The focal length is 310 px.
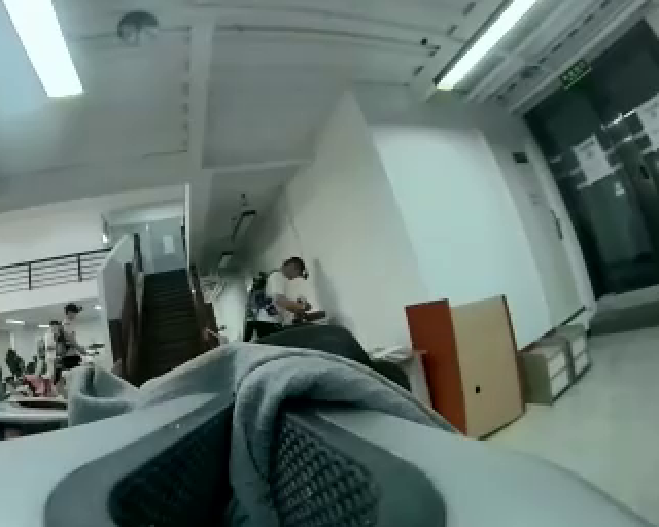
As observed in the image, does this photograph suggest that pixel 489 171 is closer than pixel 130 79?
No

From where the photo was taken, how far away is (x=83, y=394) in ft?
0.56

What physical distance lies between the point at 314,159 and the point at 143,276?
6.03m

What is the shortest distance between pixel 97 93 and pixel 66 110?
11.87 inches

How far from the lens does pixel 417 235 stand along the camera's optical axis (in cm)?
235.1

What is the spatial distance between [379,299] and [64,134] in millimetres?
3055

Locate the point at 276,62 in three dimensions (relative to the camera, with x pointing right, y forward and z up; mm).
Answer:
(-329, 2028, 1496)

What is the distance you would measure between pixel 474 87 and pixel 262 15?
245.5 cm

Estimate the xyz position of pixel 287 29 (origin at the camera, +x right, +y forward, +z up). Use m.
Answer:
(-0.208, 1.757, 1.563)

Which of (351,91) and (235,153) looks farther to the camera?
(235,153)

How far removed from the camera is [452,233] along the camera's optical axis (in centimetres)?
250.8

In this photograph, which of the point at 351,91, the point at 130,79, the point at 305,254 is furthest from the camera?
the point at 305,254

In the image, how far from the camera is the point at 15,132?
4.890 feet

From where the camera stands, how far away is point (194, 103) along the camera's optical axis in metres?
1.95

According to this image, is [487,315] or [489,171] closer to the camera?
[487,315]

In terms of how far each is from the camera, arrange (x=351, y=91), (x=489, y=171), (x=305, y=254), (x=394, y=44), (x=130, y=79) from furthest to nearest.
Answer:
(x=305, y=254) → (x=489, y=171) → (x=351, y=91) → (x=394, y=44) → (x=130, y=79)

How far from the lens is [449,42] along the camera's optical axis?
2.30 m

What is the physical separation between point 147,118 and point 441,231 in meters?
2.54

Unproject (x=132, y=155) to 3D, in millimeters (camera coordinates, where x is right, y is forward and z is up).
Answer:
(-1835, 2443, 1039)

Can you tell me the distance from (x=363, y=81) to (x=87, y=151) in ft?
8.52

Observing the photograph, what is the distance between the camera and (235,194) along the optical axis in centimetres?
409.1

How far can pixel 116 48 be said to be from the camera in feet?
4.41

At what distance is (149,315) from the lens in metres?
6.07
